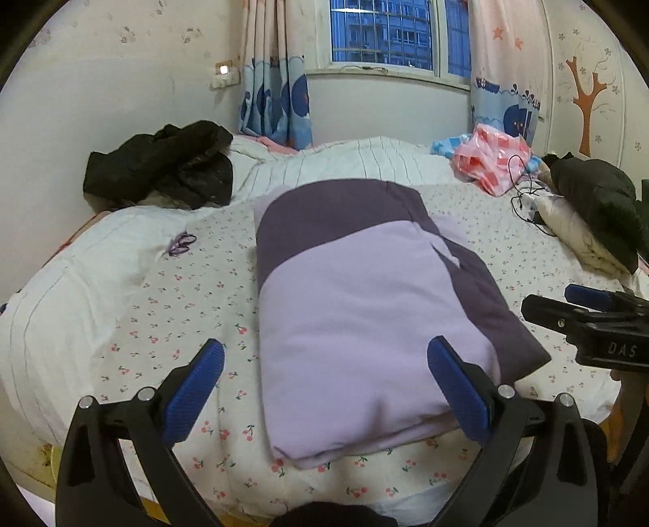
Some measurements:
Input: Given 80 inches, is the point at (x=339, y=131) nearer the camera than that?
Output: Yes
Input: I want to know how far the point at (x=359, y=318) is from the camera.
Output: 7.4 inches
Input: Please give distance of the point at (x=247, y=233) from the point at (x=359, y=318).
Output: 17.6 inches
